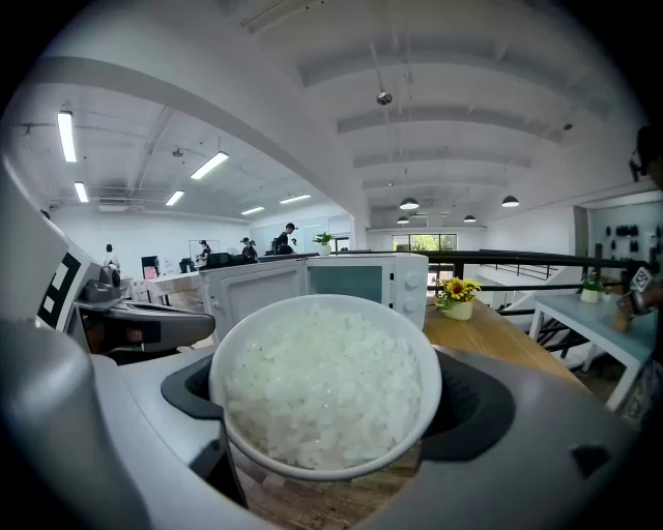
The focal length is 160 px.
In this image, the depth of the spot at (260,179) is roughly 333 centimeters.
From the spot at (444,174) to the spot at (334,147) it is 331 centimeters.
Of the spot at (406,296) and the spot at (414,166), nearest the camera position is the spot at (406,296).
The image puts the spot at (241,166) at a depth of 269 centimeters.
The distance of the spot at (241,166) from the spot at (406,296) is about 380 centimeters.
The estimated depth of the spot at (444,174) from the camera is 342 centimeters.
